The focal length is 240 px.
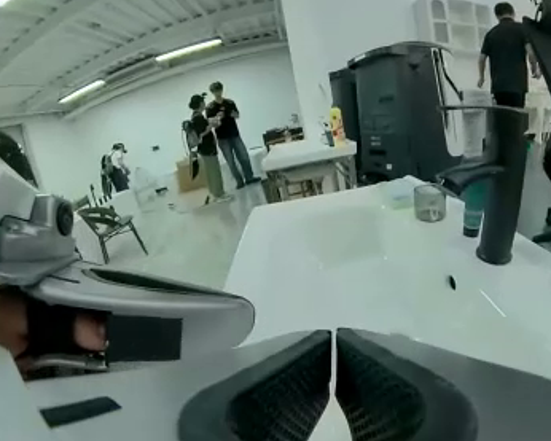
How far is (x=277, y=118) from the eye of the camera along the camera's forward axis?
15.029 feet

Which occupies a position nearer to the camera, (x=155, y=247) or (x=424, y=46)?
(x=424, y=46)

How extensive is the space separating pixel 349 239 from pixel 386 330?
8.02 inches

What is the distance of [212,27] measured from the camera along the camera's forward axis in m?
3.30

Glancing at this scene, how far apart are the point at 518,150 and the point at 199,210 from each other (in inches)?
144.37

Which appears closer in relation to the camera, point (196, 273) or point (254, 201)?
point (196, 273)

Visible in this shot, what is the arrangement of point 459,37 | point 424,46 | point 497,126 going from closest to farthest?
point 497,126 → point 424,46 → point 459,37

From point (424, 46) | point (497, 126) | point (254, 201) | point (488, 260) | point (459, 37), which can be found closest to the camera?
point (497, 126)

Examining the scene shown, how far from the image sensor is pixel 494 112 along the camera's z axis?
0.16 meters

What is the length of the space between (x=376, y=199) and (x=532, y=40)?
0.93 m

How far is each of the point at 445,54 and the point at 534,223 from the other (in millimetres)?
1239

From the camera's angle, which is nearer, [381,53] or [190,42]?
[381,53]

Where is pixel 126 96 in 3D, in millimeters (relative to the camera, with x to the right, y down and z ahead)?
(-3279, -2543, 4620)

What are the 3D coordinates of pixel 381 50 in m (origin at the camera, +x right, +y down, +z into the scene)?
(0.589, -1.038, 1.159)

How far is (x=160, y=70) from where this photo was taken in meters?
4.41

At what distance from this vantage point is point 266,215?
21.06 inches

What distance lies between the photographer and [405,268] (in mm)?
363

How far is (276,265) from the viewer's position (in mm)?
372

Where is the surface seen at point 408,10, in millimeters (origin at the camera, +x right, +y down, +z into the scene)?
(1331, -2358, 1846)

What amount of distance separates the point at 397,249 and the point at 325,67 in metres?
1.64

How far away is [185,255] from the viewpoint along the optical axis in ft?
7.79

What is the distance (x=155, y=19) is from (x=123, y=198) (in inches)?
105.32

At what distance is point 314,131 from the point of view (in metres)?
1.78
